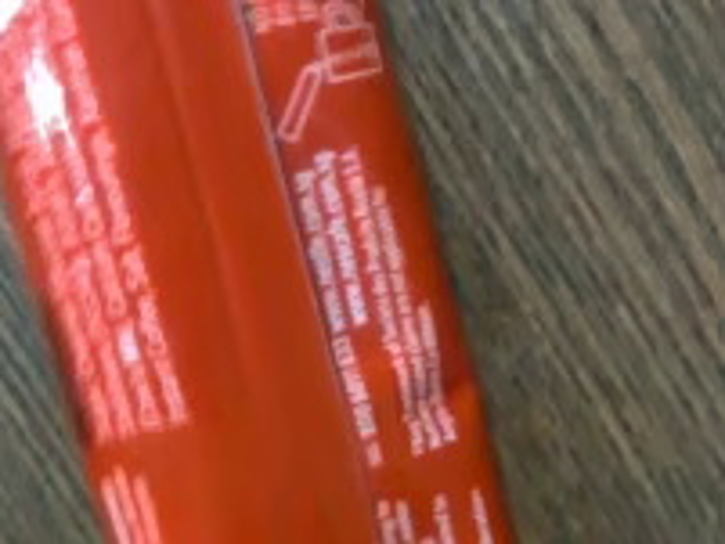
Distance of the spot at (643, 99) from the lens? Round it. 9 cm
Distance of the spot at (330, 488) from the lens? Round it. 9 cm
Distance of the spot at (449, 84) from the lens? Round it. 9 cm
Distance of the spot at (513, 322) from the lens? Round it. 9 cm
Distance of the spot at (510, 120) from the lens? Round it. 9 cm
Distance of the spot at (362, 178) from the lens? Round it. 9 cm
